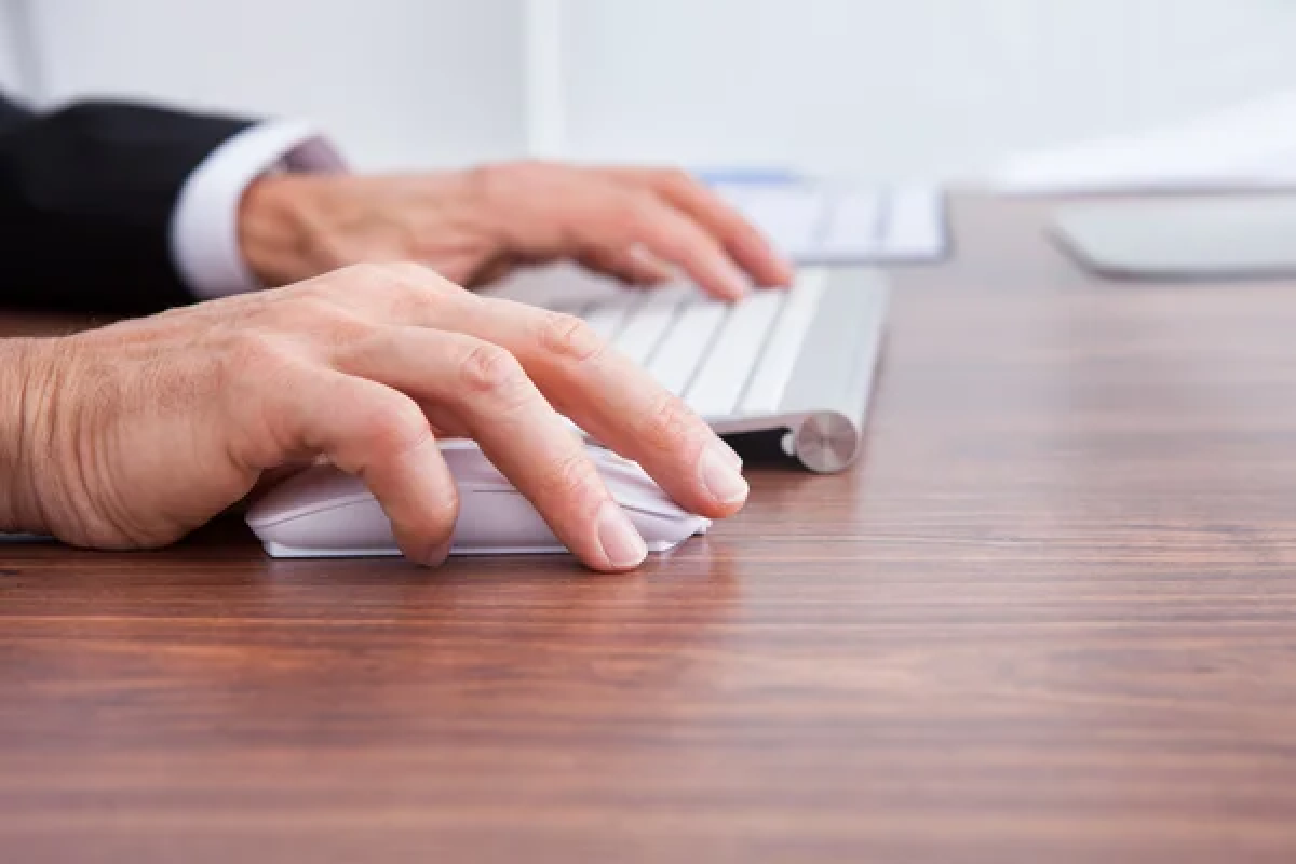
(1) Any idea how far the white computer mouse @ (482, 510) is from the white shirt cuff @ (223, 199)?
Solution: Estimated: 33.2 cm.
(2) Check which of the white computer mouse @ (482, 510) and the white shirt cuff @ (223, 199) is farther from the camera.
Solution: It's the white shirt cuff.
